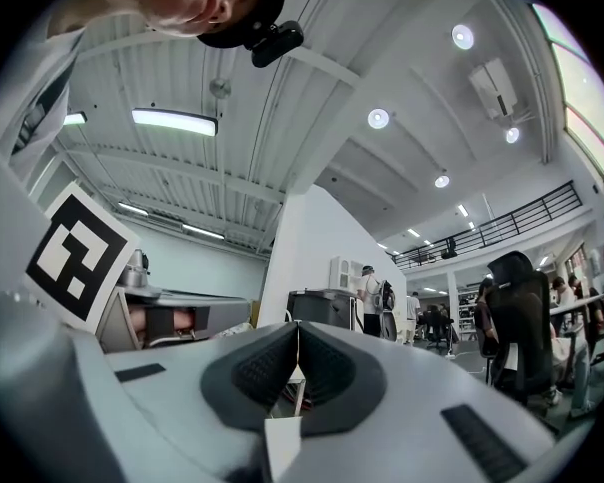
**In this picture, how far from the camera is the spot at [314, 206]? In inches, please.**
Around 126.7 inches

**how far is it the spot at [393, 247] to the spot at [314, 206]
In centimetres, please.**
Around 639.7 centimetres

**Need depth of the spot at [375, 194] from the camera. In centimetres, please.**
Around 632.8 centimetres

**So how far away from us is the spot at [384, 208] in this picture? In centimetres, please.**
Around 702.0 centimetres

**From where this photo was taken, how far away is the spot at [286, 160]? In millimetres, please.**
Around 1859 millimetres

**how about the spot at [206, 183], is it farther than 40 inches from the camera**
Yes

